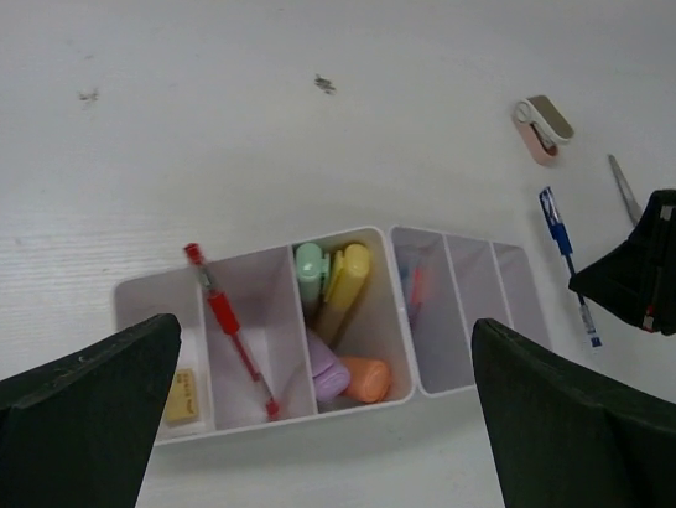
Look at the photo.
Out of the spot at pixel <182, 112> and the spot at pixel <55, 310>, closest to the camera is the spot at pixel <55, 310>.
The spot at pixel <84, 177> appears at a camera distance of 359 mm.
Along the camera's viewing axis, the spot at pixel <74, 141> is 365 mm out.
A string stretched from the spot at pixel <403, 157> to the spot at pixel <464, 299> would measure 153 mm.
